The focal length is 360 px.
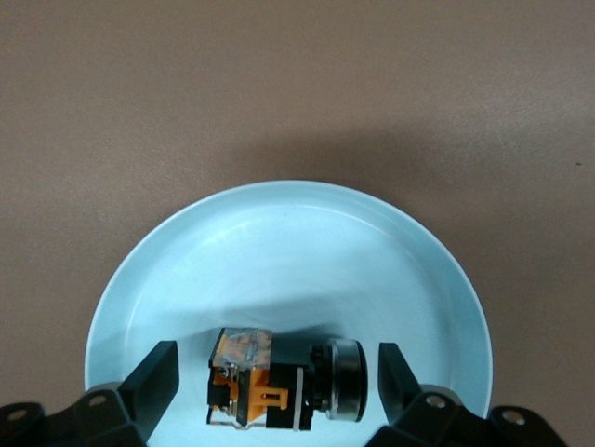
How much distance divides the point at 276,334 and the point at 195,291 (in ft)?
0.15

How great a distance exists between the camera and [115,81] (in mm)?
163

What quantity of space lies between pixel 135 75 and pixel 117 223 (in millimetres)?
69

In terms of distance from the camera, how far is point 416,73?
0.17 m

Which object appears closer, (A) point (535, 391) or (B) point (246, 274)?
(B) point (246, 274)

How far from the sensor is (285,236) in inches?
6.60

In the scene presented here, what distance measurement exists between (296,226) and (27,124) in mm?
132

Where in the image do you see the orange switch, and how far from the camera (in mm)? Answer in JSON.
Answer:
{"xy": [279, 382], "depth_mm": 150}

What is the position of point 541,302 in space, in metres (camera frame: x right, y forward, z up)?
(0.126, 0.187, -0.039)

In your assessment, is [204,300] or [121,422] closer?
[121,422]

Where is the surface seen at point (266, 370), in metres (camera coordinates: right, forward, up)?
(-0.014, 0.151, -0.060)

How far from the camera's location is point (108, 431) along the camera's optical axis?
0.283ft

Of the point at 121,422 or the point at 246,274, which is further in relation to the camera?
the point at 246,274

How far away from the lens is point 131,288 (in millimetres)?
162

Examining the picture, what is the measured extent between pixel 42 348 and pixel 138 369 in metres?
0.09

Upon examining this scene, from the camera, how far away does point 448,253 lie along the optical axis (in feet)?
0.53

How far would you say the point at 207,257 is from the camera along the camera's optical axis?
0.548 ft

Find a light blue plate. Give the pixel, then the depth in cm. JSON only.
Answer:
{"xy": [279, 233], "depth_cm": 16.7}

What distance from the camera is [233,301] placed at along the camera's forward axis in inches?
6.82
